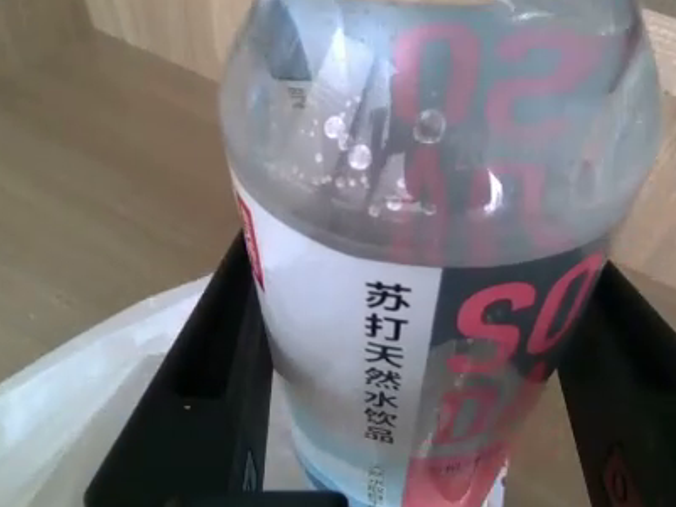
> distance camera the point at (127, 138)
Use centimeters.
44.2 centimeters
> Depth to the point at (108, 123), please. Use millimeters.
452 millimeters
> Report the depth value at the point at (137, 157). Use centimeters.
43.1 centimeters
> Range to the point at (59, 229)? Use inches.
15.0 inches
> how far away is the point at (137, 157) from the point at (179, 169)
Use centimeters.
3.6 centimeters
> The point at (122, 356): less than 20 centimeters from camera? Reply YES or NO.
NO
